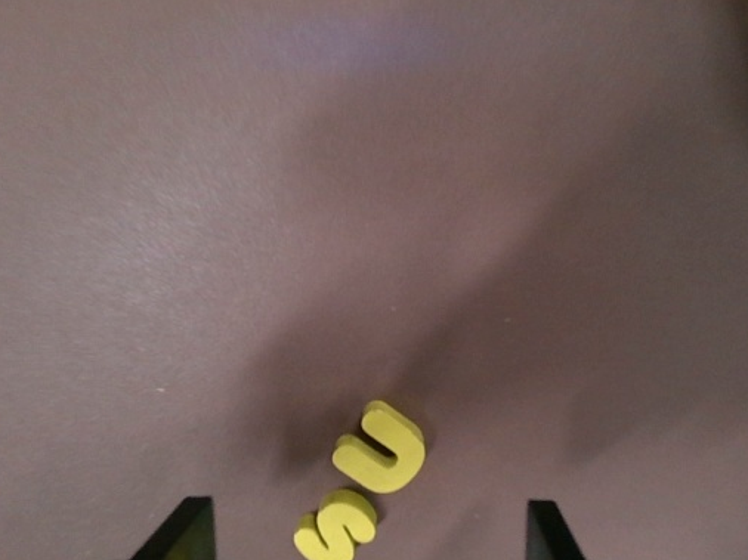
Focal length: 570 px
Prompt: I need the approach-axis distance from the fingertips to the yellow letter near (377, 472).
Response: 0.4 in

